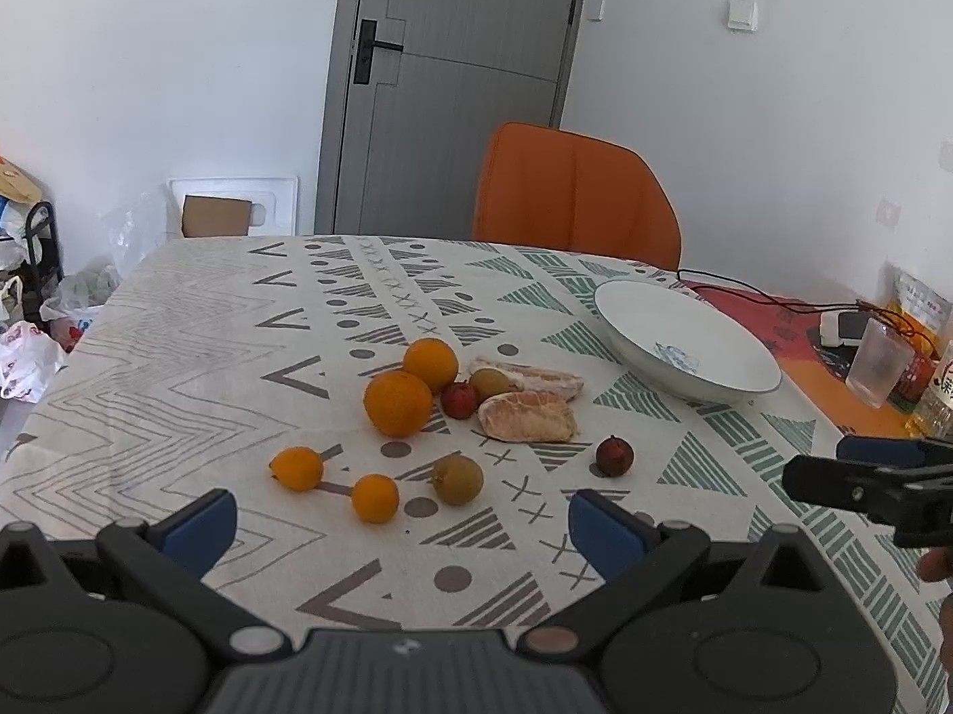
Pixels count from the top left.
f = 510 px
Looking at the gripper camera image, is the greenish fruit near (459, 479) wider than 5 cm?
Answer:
No.
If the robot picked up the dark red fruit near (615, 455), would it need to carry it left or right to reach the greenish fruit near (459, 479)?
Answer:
Left.
